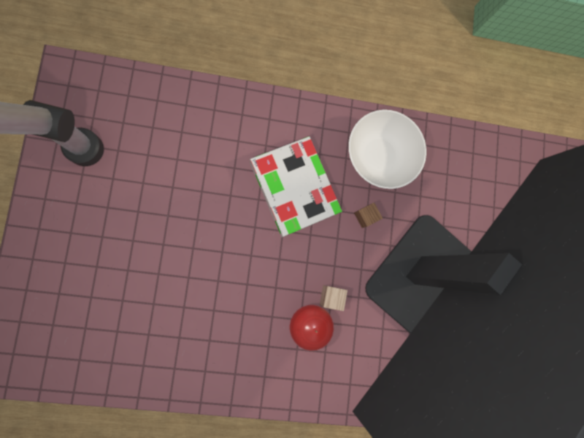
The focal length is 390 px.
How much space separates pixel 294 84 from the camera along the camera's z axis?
5.245 ft

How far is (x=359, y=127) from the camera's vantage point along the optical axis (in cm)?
80.6

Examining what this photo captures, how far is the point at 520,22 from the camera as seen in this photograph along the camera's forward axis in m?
1.612

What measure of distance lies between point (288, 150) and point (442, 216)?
36.1cm

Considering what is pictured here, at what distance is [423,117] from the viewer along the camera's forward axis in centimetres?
86.6

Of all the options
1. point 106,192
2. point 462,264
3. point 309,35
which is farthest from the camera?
point 309,35

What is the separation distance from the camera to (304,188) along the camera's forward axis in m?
0.783

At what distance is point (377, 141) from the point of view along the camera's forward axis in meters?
0.841

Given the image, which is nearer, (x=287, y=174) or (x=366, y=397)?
(x=366, y=397)

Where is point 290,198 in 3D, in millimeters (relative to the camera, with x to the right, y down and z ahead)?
(-4, -41, 777)

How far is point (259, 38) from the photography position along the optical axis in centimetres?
160.1

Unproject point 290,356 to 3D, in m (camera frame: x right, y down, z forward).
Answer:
(-0.002, 0.270, 0.771)

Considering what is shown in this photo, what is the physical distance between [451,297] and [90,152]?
69.1 centimetres

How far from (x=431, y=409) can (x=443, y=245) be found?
0.406 m

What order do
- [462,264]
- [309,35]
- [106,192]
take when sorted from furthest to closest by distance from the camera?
[309,35] > [106,192] > [462,264]

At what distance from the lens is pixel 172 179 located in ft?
2.556

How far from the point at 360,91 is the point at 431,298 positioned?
1075 mm

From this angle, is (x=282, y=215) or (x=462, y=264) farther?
(x=282, y=215)

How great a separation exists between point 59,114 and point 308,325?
1.733 ft

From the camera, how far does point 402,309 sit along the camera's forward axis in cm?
80.1

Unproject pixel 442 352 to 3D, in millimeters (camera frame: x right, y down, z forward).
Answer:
(215, 192, 563)

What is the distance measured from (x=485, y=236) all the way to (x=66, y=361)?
2.611ft
